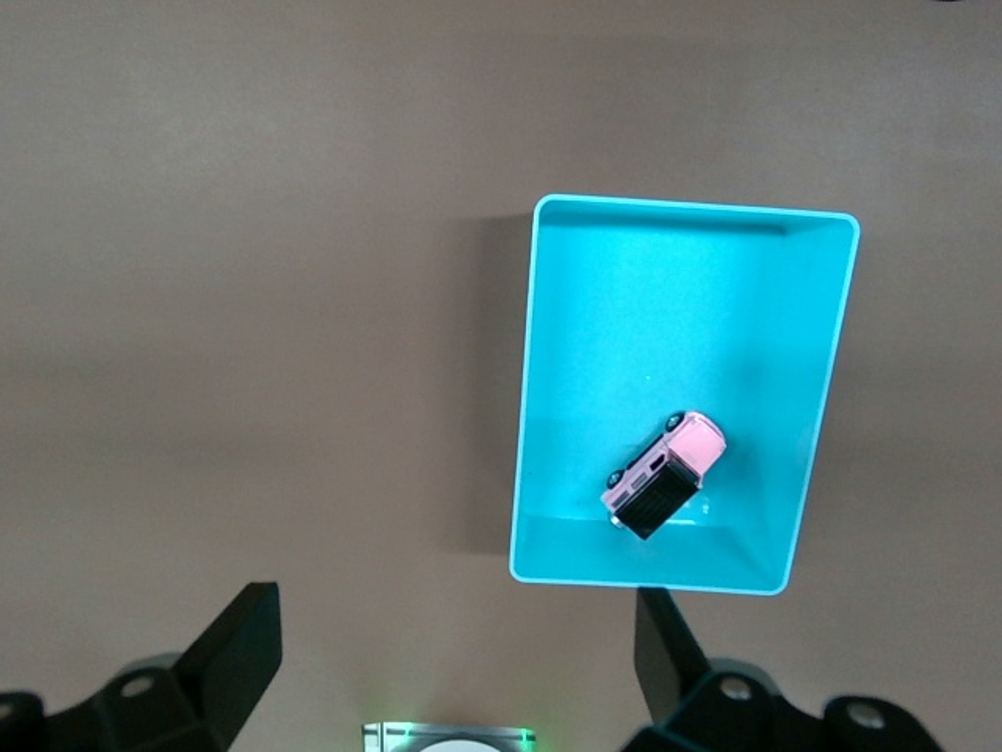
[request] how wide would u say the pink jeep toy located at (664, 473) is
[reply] Around 6.0 cm.
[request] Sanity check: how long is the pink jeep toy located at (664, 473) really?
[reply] Around 12.7 cm.
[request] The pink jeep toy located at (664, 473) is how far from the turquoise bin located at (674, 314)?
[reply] Around 14.4 cm.
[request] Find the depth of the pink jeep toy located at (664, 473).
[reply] Around 53.4 cm.
